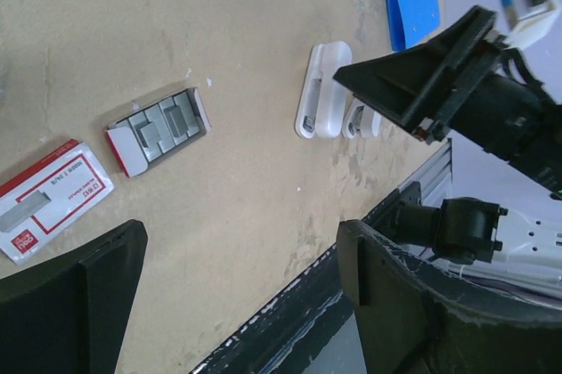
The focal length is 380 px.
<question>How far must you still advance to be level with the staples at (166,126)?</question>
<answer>12.6 centimetres</answer>
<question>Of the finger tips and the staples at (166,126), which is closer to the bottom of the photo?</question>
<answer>The finger tips</answer>
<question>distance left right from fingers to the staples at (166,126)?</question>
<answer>Left by 6.4 centimetres</answer>
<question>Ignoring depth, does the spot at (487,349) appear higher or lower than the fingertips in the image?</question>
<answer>Lower</answer>
